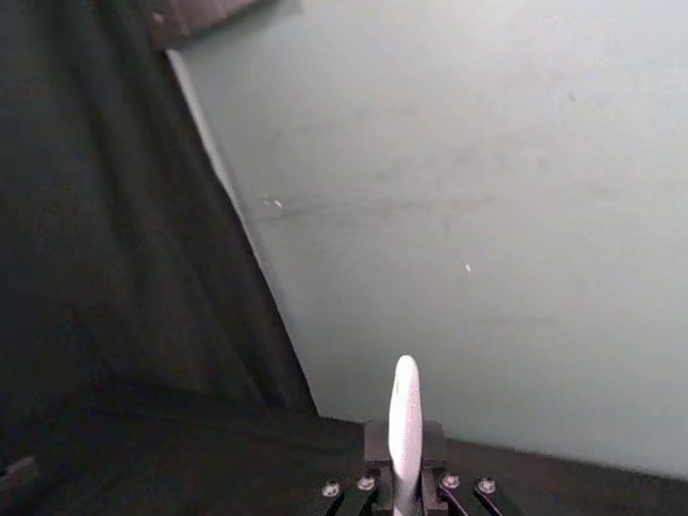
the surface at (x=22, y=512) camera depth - 60.3 cm
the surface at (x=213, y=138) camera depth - 92.0 cm
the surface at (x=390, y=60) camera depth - 67.8 cm
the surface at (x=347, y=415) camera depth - 105.8 cm
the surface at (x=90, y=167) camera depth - 84.1 cm
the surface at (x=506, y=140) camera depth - 64.0 cm
